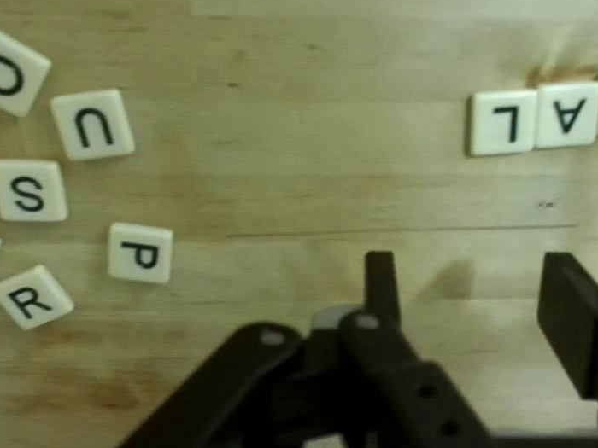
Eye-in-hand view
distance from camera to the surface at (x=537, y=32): 17 cm
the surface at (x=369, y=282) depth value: 14 cm
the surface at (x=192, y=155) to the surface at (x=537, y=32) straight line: 11 cm
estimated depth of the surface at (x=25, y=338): 22 cm
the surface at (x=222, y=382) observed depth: 11 cm
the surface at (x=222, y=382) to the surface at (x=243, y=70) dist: 10 cm
